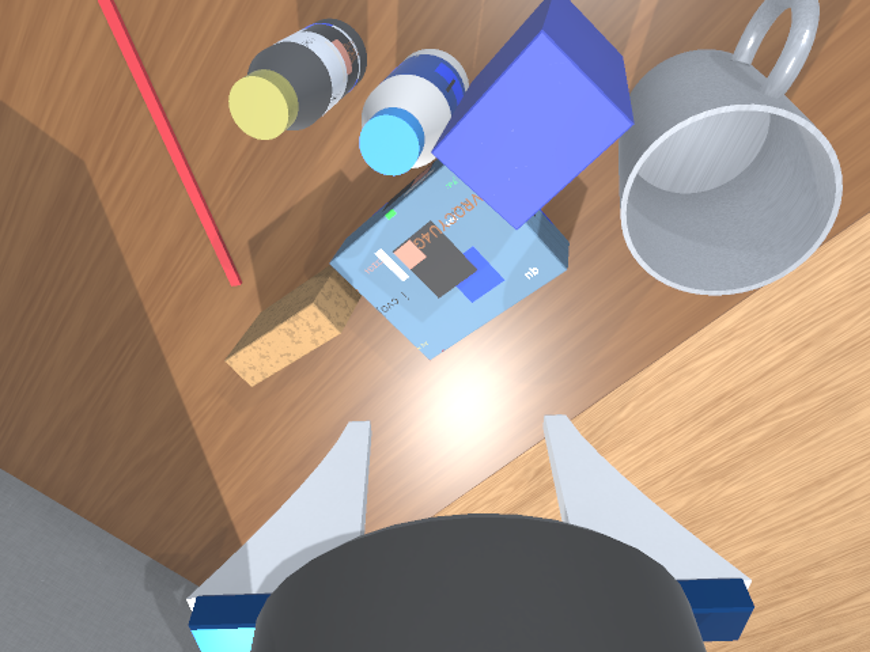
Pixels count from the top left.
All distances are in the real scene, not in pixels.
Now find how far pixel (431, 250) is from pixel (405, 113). 0.12 m
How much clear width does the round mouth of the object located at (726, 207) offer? 0.09 m
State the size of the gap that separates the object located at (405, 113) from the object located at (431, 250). 0.01 m
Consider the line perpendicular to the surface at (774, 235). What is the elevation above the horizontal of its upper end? 1°
